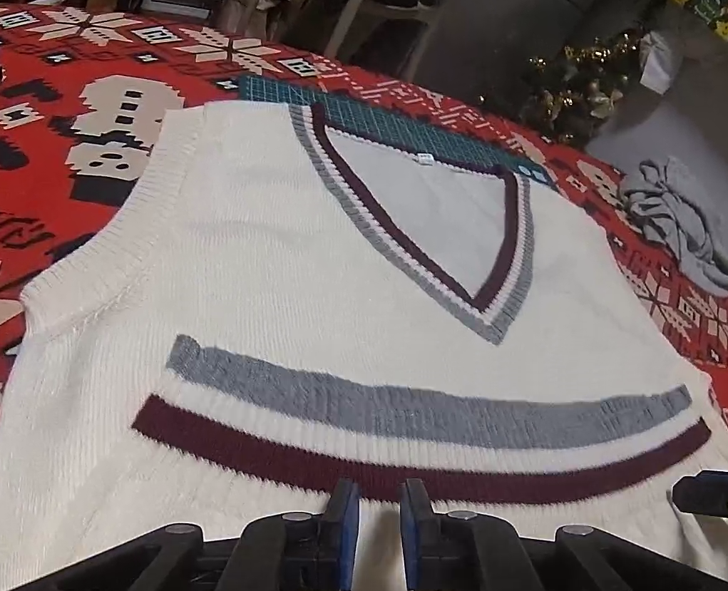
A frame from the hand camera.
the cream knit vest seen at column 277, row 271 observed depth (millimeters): 232
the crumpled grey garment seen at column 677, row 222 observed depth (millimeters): 517
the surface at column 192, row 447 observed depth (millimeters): 158
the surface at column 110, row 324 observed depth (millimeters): 178
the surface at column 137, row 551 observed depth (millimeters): 78
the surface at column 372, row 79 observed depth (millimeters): 480
